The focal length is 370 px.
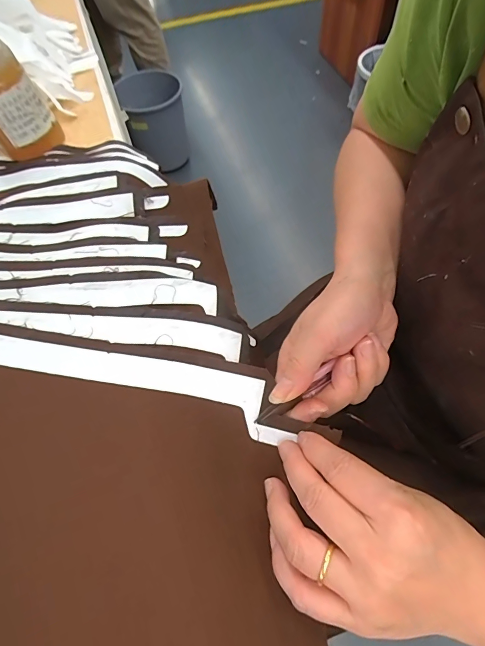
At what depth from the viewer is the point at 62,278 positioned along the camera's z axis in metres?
0.307

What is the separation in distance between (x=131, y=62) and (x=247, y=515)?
196.6 cm

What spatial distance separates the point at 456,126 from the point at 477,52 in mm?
35

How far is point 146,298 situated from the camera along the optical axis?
0.291 meters

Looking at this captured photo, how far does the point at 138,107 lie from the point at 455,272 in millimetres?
1363

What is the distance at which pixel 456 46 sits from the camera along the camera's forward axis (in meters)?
0.199

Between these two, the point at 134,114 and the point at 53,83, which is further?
the point at 134,114

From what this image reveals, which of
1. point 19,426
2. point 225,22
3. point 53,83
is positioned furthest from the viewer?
point 225,22

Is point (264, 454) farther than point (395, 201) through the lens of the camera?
No

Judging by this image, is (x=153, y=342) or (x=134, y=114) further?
(x=134, y=114)

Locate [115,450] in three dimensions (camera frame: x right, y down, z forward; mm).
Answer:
(-85, 87, 248)

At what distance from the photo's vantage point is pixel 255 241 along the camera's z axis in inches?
93.96

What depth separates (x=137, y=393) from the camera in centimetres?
25.5

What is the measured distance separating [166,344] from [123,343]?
3.3cm

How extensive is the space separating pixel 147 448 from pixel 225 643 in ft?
0.385

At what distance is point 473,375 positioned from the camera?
222 mm

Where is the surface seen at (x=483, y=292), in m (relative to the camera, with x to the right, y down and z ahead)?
(0.136, -0.016, 0.201)

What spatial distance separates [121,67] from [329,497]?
1.965 m

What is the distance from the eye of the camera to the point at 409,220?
0.253 metres

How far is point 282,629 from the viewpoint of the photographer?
0.622 feet

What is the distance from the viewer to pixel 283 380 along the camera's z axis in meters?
0.238

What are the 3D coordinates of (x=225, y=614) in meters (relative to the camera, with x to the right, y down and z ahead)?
(-0.009, 0.163, 0.196)

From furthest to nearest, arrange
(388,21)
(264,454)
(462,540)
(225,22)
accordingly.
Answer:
(225,22) → (388,21) → (264,454) → (462,540)
